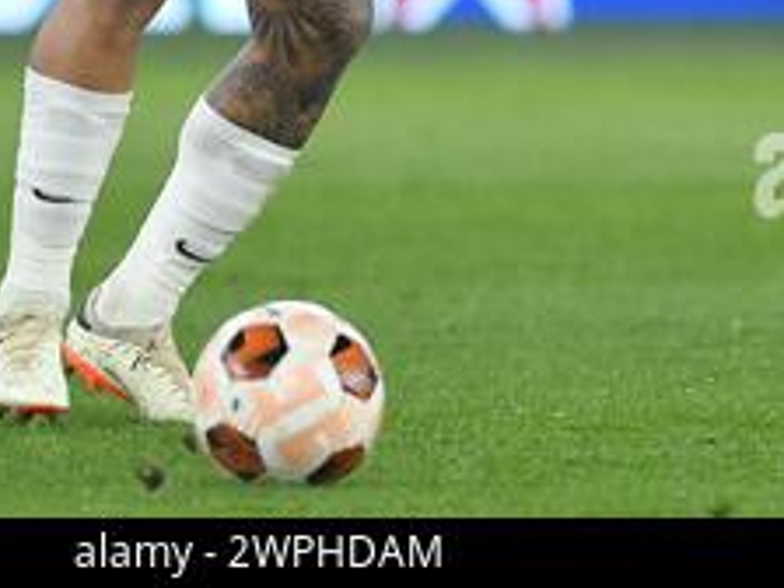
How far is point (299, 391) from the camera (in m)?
13.469
